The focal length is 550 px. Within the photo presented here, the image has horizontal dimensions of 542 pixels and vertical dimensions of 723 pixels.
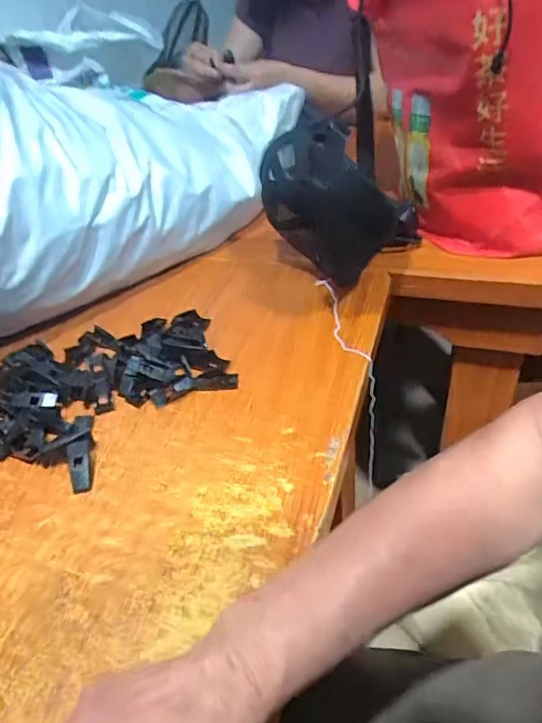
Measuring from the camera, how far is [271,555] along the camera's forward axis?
378 mm

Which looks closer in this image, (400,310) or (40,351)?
(40,351)

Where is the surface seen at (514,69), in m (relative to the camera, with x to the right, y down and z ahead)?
(0.262, -0.315, 0.589)

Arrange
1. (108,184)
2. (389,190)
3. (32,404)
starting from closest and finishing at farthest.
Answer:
(32,404)
(108,184)
(389,190)

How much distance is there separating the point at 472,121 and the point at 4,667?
23.88 inches

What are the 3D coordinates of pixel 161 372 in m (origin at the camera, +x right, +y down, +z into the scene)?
(-0.101, 0.011, 0.507)

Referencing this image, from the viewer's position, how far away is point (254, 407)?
485mm

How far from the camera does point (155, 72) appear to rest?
4.781 ft

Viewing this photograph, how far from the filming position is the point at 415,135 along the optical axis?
61.0 centimetres

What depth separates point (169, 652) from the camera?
33.7 cm

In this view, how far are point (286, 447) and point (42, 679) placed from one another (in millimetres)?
228

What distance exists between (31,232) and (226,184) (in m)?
0.257

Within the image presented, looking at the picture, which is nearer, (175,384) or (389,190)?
(175,384)

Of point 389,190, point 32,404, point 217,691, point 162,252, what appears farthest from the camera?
point 389,190

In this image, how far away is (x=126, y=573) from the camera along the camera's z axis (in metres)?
0.380

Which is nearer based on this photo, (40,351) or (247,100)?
(40,351)

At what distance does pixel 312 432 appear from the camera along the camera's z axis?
45.8cm

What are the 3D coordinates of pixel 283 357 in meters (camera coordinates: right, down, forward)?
(0.012, -0.004, 0.530)

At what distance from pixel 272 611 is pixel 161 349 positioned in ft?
1.003

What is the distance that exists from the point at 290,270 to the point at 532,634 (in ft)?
1.794

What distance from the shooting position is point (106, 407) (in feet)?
1.651

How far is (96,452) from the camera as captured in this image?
0.467 metres

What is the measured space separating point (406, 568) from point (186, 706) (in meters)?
0.130
